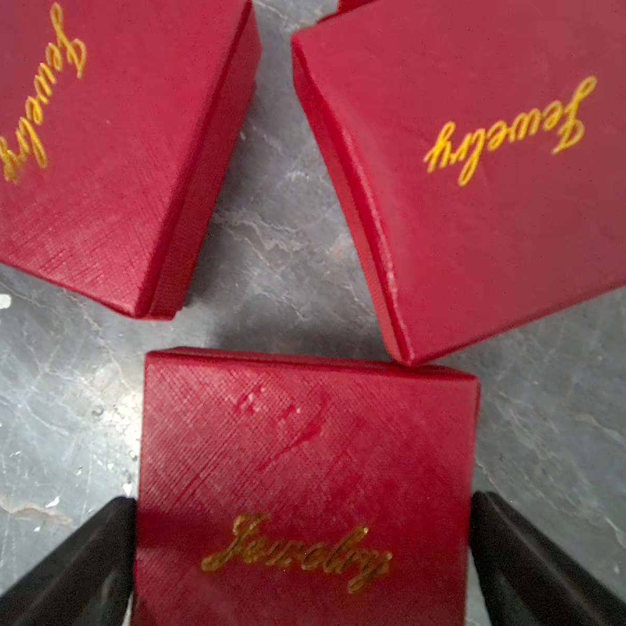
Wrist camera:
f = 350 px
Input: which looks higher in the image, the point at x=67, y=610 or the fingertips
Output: the fingertips
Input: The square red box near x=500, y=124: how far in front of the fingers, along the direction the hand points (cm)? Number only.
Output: 3.3
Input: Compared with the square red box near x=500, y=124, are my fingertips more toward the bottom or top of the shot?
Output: bottom
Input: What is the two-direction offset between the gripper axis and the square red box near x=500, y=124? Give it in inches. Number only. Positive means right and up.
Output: +1.9, +3.5
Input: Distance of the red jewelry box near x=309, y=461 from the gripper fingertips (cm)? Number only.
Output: 1.9
